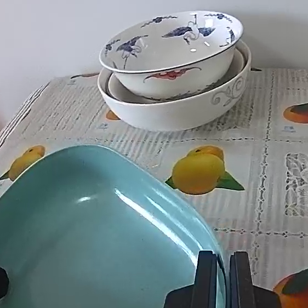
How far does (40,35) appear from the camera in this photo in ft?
1.913

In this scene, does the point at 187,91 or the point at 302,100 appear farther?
the point at 302,100

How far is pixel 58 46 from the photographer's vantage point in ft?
1.936

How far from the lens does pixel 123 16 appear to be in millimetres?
521

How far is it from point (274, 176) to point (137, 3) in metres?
0.347

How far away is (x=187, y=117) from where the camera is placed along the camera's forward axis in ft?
1.217

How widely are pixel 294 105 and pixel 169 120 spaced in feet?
0.558

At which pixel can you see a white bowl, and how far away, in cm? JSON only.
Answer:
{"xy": [177, 107], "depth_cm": 35.3}

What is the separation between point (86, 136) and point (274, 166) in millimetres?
254

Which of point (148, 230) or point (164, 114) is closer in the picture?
point (148, 230)

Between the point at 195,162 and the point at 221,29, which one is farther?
the point at 221,29

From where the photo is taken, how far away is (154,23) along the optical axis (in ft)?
1.552

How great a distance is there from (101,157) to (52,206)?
1.72 inches

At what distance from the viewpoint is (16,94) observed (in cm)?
69.2

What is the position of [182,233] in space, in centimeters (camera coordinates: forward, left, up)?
(15.0, -1.2, -3.6)

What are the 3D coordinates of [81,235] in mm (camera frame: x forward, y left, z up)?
(179, 41, -43)

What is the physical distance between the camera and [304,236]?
273mm

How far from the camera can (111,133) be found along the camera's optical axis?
0.452 metres
